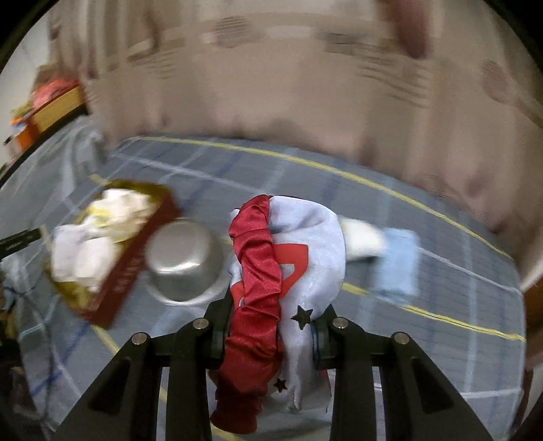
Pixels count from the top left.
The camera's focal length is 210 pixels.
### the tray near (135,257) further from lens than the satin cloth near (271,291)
Yes

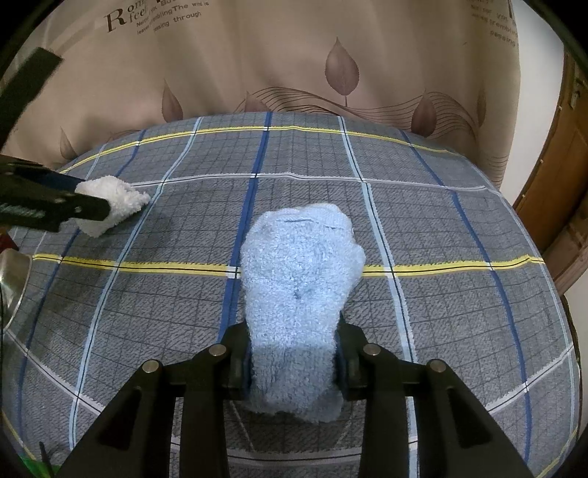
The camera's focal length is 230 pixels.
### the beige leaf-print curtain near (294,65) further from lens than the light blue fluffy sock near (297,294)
Yes

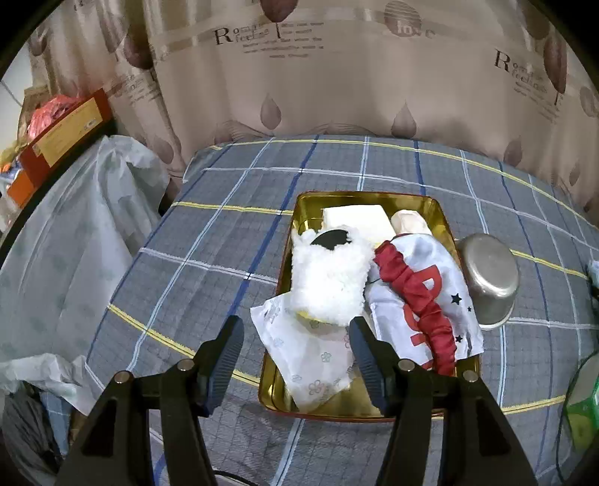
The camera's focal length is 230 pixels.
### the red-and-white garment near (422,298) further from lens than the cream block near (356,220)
No

